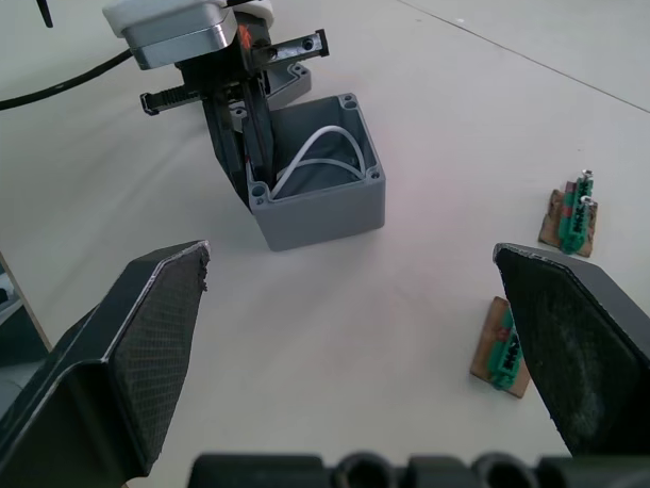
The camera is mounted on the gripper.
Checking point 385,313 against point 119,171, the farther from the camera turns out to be point 119,171.
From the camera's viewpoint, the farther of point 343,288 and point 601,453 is point 343,288.
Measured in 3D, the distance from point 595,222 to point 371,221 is 126mm.
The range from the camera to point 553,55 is 323mm.
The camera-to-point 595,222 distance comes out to 233mm.
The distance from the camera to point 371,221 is 243mm.
